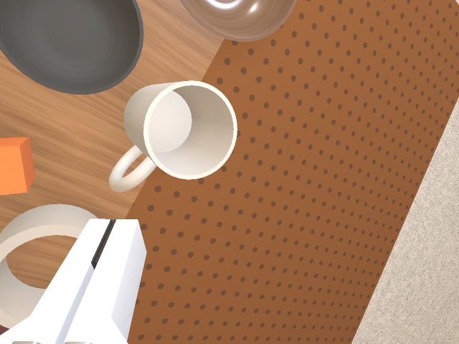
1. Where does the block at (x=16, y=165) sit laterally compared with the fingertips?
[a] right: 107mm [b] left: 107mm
[b] left: 107mm
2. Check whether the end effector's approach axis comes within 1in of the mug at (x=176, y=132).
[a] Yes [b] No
[b] No
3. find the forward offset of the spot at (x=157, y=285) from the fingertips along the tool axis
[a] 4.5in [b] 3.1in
[a] 4.5in
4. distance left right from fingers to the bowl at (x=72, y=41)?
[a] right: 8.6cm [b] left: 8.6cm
[b] left: 8.6cm
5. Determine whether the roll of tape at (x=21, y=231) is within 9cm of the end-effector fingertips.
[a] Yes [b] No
[b] No
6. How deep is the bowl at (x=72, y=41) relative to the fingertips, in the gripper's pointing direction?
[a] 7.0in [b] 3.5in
[a] 7.0in
